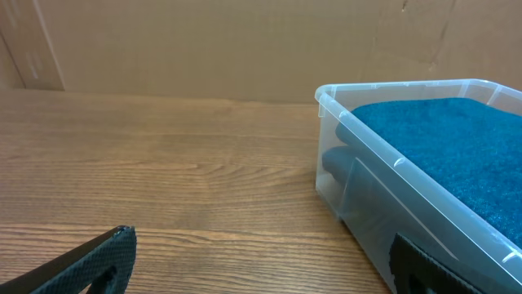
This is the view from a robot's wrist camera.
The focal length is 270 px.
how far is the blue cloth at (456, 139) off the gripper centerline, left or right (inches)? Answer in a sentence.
Laterally, the blue cloth at (456, 139) lies away from the gripper tips by 7.0 inches to the right.
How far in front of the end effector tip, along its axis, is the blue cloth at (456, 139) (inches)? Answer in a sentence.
For the fingertips to be even with the blue cloth at (456, 139), the arm must advance 5.8 inches.
